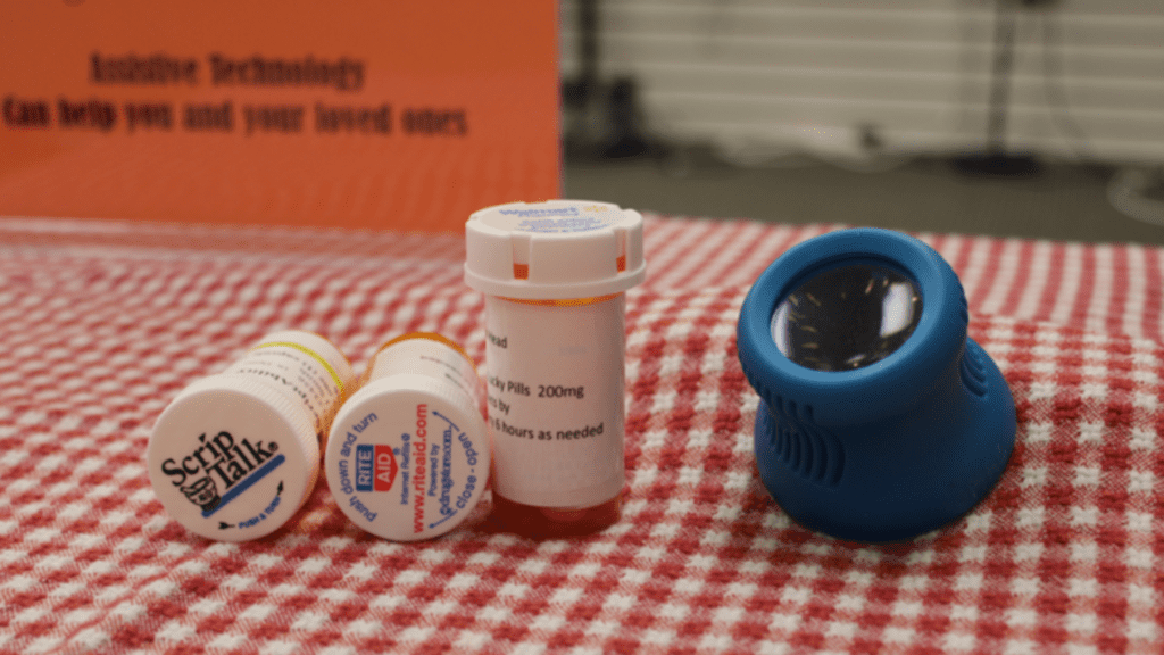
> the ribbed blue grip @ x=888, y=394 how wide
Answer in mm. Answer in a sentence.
The real-world width of the ribbed blue grip @ x=888, y=394 is close to 53 millimeters.
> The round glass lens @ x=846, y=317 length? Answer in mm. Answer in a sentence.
From one end to the other, the round glass lens @ x=846, y=317 is roughly 34 millimeters.
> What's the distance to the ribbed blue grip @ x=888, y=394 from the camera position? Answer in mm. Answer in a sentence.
From the lens, the ribbed blue grip @ x=888, y=394 is about 278 millimeters away.
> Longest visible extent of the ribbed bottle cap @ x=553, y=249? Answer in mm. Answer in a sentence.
At its longest, the ribbed bottle cap @ x=553, y=249 measures roughly 38 millimeters.
